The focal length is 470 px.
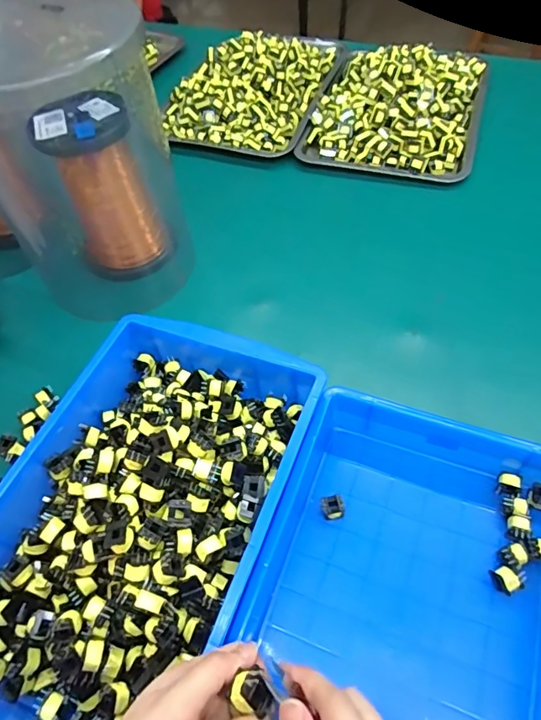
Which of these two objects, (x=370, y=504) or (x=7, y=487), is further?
(x=370, y=504)

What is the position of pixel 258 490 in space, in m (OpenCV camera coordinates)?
(-0.010, 0.111, 0.404)

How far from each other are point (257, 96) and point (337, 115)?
0.15 m

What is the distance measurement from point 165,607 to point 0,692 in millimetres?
154

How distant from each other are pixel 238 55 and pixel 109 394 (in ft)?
2.17

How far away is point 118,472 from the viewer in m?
0.40

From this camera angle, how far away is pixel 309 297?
0.62m

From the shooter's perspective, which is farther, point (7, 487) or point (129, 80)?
point (129, 80)

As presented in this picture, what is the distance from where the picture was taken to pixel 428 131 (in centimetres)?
71.6

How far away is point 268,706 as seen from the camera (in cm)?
25.8

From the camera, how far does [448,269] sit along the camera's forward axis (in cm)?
61.5

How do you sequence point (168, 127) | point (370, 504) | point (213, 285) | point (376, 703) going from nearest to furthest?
point (376, 703) < point (370, 504) < point (213, 285) < point (168, 127)

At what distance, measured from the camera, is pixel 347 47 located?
3.020 ft

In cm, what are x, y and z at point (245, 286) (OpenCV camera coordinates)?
(-3.4, -10.0, 64.7)

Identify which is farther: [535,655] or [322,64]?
[322,64]

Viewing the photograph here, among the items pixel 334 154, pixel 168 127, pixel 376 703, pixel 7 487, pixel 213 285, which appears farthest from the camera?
pixel 168 127

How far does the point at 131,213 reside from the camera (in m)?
0.62

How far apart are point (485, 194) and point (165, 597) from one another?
2.157 feet

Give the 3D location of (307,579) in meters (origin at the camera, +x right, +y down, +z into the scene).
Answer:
(0.033, 0.198, 0.427)

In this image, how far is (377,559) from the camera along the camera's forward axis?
42.6 centimetres

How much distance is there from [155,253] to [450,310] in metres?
0.41

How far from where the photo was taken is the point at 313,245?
0.65 meters

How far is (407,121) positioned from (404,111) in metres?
0.02
